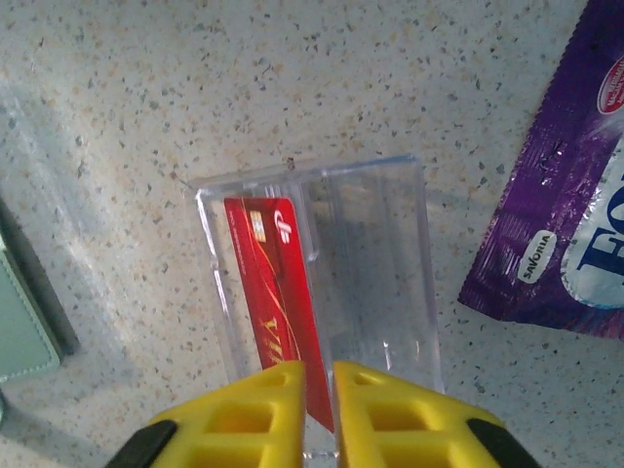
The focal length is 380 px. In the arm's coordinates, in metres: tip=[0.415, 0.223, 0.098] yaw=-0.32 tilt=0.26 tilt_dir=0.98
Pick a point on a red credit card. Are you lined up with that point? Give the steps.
Red credit card: at (263, 223)
Spot straight below the gripper: (304, 276)
Error right in the picture ≈ -0.015 m
Error up in the picture ≈ 0.031 m
Picture right, in the arm's axes = (cos(yaw), sin(yaw)) = (cos(-0.32), sin(-0.32)) = (0.949, -0.315)
Picture up, in the arm's axes = (-sin(yaw), cos(yaw)) = (0.315, 0.949)
Move = error right × picture right + error up × picture up = -0.015 × (0.949, -0.315) + 0.031 × (0.315, 0.949) = (-0.004, 0.034) m
Target = tip + move = (0.415, 0.223) + (-0.004, 0.034) = (0.411, 0.257) m
Distance to move = √((-0.004)² + 0.034²) = 0.034 m
Lined up (within 0.02 m)? 0.034 ≥ 0.02, so no
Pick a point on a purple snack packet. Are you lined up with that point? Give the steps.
Purple snack packet: at (549, 263)
Spot straight below the gripper: (304, 276)
Error right in the picture ≈ 0.100 m
Error up in the picture ≈ 0.010 m
Picture right, in the arm's axes = (cos(yaw), sin(yaw)) = (cos(-0.32), sin(-0.32)) = (0.949, -0.315)
Picture up, in the arm's axes = (-sin(yaw), cos(yaw)) = (0.315, 0.949)
Move = error right × picture right + error up × picture up = 0.100 × (0.949, -0.315) + 0.010 × (0.315, 0.949) = (0.098, -0.022) m
Target = tip + move = (0.415, 0.223) + (0.098, -0.022) = (0.513, 0.201) m
Distance to move = √(0.098² + (-0.022)²) = 0.100 m
Lined up (within 0.02 m)? 0.100 ≥ 0.02, so no
